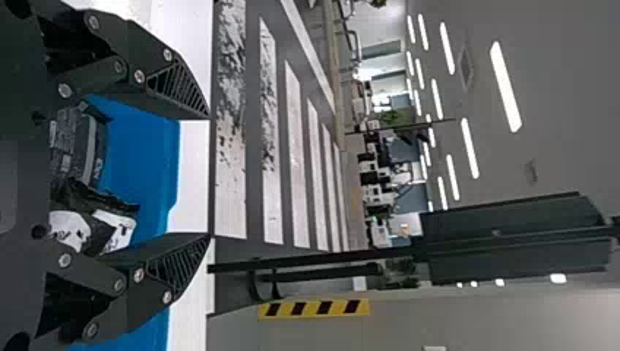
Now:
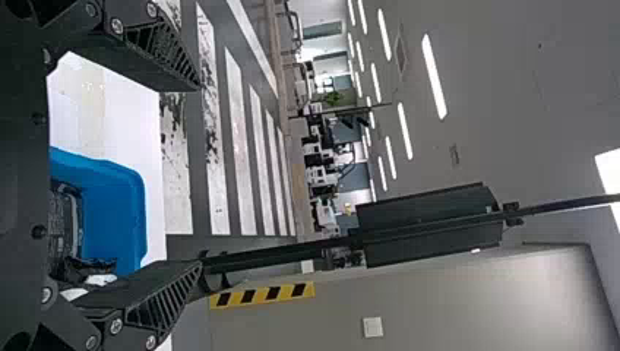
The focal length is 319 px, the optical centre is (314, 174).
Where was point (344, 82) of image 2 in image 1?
[402, 101]
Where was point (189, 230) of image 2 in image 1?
[242, 235]
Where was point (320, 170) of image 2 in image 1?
[376, 188]
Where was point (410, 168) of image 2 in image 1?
[475, 188]
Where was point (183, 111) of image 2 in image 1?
[243, 117]
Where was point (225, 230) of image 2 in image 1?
[278, 239]
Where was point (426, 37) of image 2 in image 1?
[496, 44]
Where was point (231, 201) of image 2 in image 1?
[285, 211]
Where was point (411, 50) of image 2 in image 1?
[478, 60]
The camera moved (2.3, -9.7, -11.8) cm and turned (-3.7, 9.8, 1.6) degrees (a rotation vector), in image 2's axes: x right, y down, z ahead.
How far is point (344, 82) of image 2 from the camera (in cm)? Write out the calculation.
Same point in image 1: (402, 101)
Lens distortion: small
Corrected for the turn = (402, 101) rotated by (3.7, -9.8, -1.6) degrees = (344, 80)
Shift in y = 80 - 82 = -2 px, too small to triangulate
Estimated depth ~ 971.5 cm
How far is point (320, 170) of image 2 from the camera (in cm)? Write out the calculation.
Same point in image 1: (376, 188)
Lens distortion: small
Corrected for the turn = (376, 188) rotated by (3.7, -9.8, -1.6) degrees = (321, 166)
Shift in y = 166 - 170 = -4 px, too small to triangulate
Estimated depth ~ 999.6 cm
